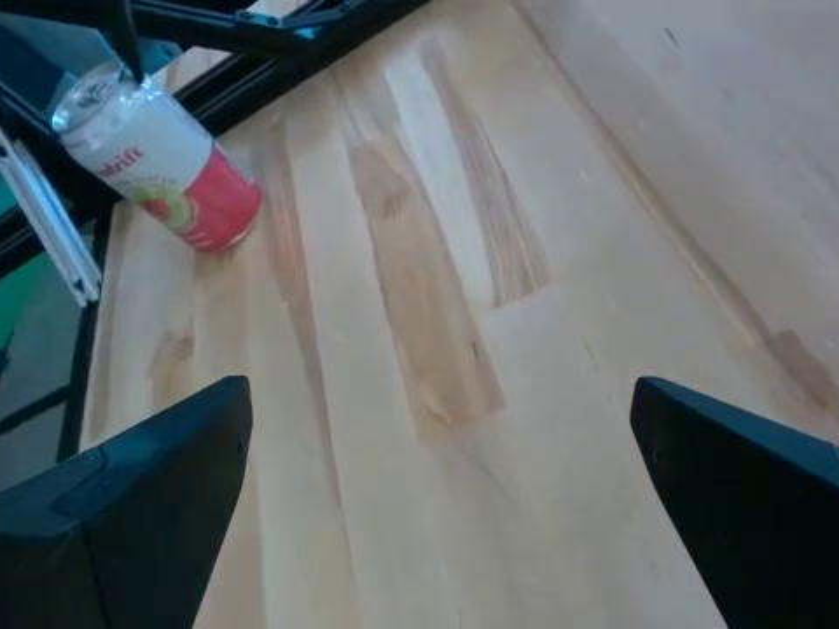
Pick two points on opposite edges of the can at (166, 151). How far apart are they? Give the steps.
Actual span ≈ 6.2 cm
Endpoints: (125, 196), (195, 120)
Span in the image = √((195 - 125)² + (196 - 120)²) = 103 px
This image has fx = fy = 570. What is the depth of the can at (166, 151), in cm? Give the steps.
Distance = focal length × actual span / span in the image = 570 × 6.2 / 103 = 34.3 cm
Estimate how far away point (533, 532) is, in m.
0.219
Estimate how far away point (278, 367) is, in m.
0.324
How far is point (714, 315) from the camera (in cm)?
22.7
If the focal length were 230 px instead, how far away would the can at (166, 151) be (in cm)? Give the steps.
Distance = focal length × actual span / span in the image = 230 × 6.2 / 103 = 13.8 cm
